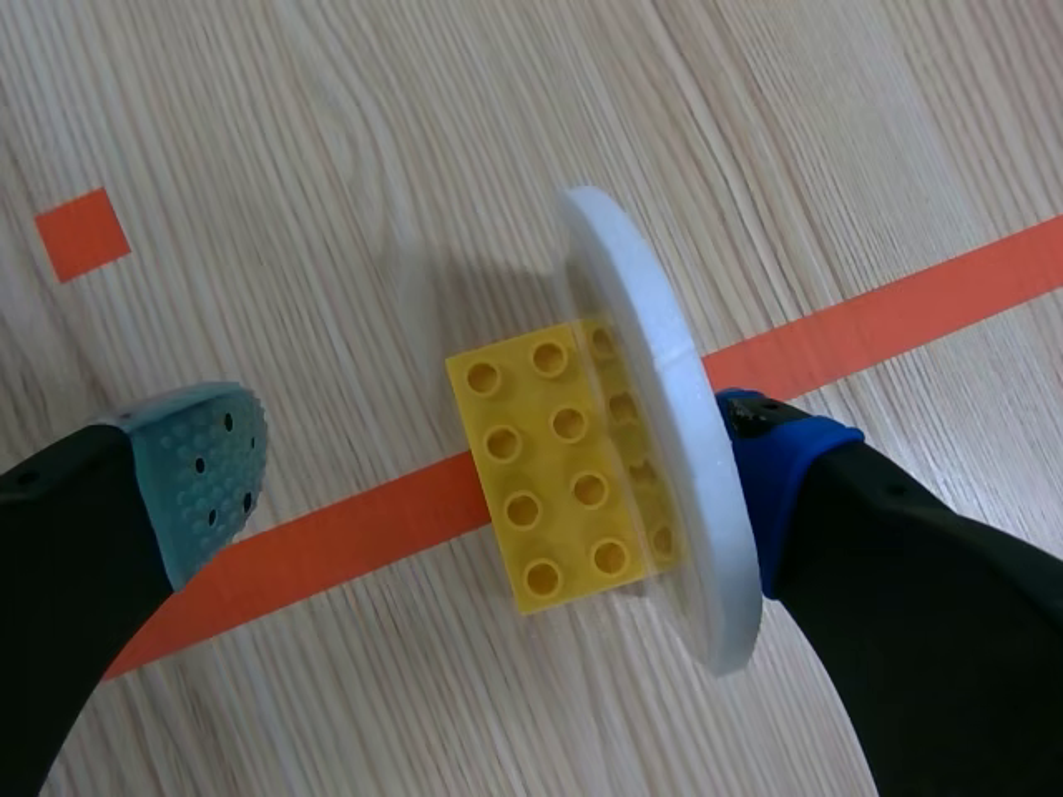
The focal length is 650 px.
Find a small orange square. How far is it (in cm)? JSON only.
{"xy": [83, 236], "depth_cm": 17.5}
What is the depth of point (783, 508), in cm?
9.6
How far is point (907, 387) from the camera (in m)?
0.185
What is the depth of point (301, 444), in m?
0.173
